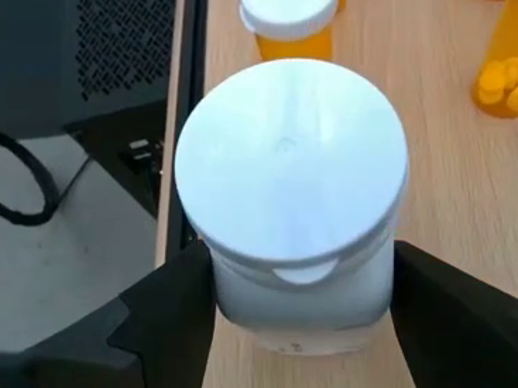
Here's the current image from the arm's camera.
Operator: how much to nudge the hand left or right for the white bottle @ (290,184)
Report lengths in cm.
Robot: Left 0.5 centimeters.
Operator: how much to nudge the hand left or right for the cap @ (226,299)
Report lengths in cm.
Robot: Left 1.7 centimeters.
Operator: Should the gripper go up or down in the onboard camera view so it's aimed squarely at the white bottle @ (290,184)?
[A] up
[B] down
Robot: [A] up
